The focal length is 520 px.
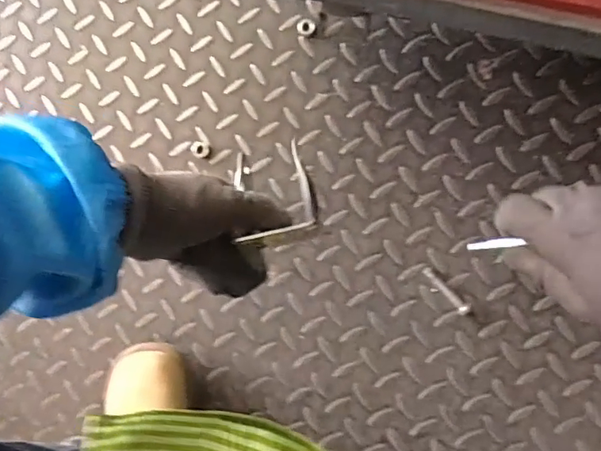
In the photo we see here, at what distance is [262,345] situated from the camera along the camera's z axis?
574mm

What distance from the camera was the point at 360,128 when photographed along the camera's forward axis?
1.824 feet

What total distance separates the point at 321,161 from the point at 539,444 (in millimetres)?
372

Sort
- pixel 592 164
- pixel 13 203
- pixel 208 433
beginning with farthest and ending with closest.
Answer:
pixel 592 164 > pixel 208 433 > pixel 13 203

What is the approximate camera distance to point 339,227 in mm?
559

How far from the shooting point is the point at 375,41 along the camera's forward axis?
54.8 cm

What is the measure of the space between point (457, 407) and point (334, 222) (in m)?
0.234

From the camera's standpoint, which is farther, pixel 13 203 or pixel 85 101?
pixel 85 101

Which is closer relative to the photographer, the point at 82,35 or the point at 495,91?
the point at 495,91

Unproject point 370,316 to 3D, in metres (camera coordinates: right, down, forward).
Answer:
(0.075, 0.098, 0.556)

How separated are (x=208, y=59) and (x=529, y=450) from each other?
54.0 cm

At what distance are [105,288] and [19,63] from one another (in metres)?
0.433

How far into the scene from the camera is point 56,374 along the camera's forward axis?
61.3 cm

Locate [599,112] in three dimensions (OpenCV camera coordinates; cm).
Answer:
(30.6, -11.5, 52.9)

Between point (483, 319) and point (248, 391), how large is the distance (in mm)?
265

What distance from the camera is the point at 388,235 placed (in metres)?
0.553

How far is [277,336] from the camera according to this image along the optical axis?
1.877 feet

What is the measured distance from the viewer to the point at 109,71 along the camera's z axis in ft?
1.927

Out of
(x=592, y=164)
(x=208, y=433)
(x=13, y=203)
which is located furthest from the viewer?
(x=592, y=164)

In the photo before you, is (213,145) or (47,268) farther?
(213,145)

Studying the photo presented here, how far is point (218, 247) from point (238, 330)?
20.7cm

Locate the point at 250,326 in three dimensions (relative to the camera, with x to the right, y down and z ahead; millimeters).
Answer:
(-56, 113, 576)

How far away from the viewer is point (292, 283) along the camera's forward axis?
0.566m
